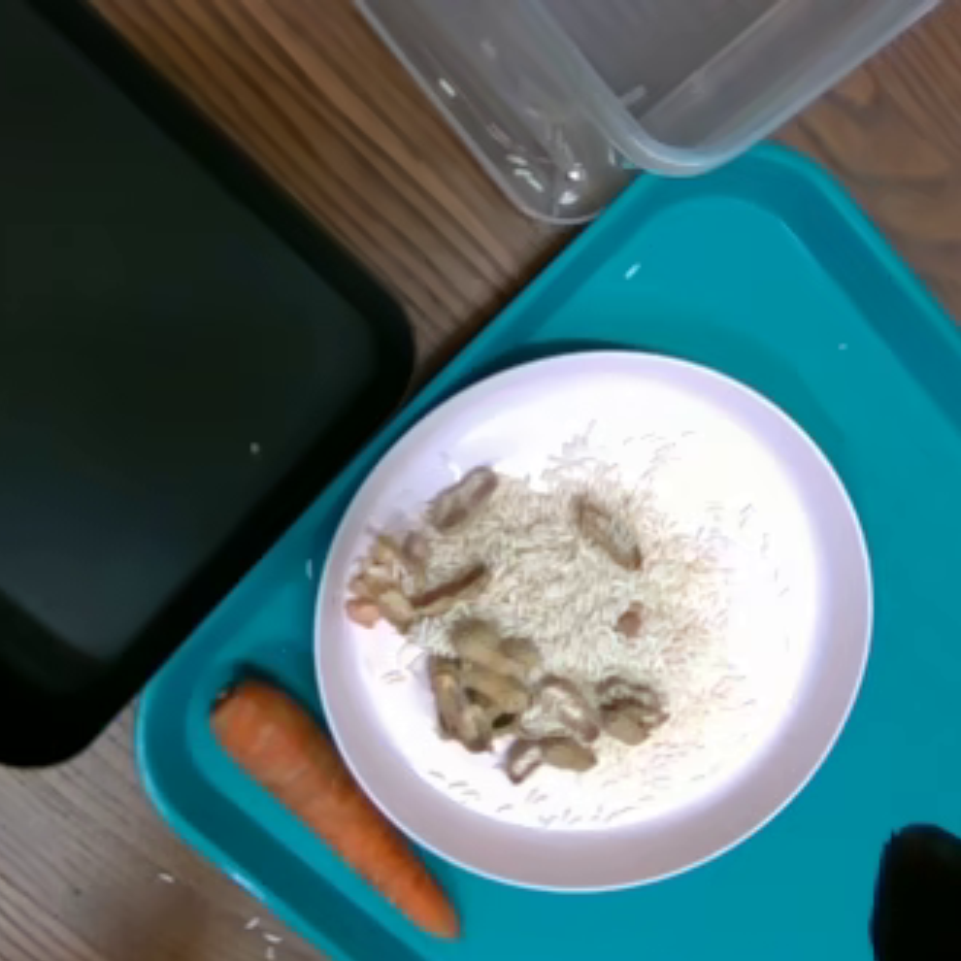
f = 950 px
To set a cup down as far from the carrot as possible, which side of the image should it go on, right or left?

Right.

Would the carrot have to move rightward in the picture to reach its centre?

Yes.

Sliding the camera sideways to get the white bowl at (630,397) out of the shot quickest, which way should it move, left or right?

Left.

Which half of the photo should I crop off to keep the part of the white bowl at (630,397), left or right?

Left.

